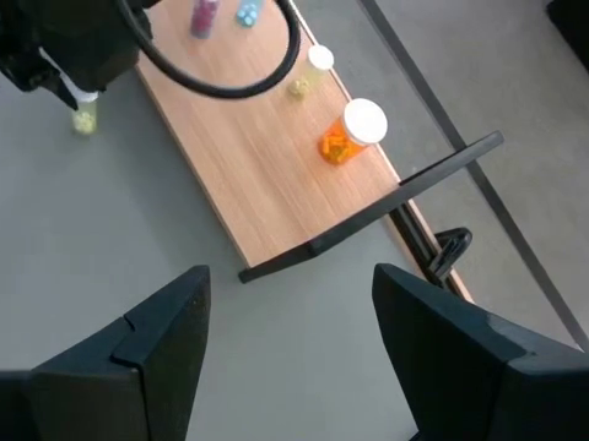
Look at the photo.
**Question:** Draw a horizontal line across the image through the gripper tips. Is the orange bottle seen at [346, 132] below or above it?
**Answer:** above

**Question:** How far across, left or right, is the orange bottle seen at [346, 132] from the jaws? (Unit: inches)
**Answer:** right by 2.7

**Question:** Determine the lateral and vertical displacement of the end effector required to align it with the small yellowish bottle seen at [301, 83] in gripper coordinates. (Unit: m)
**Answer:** right by 0.030, up by 0.042

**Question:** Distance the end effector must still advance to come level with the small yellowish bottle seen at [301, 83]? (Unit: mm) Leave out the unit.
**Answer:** 340

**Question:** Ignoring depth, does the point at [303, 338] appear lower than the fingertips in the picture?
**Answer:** yes

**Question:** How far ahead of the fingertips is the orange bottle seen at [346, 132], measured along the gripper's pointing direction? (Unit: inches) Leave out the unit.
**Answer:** 11.0

